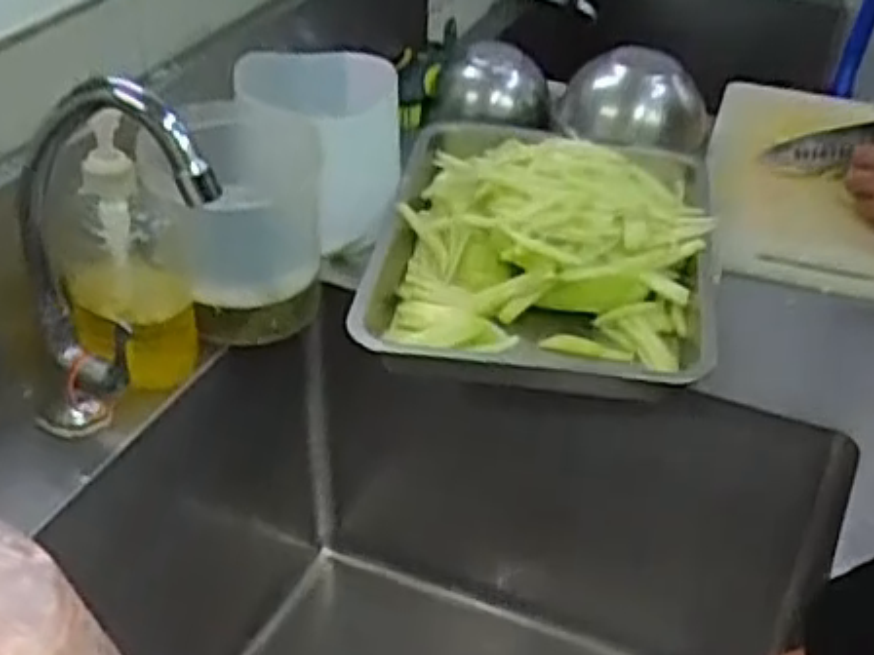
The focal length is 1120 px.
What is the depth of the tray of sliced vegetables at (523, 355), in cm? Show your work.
Edges: (346, 314), (716, 314)
Physical span: about 32.7 cm
Apparent span = 716 - 346 = 370 px
Distance from the camera = focal length * physical span / apparent span = 1120 * 32.7 / 370 = 99.0 cm
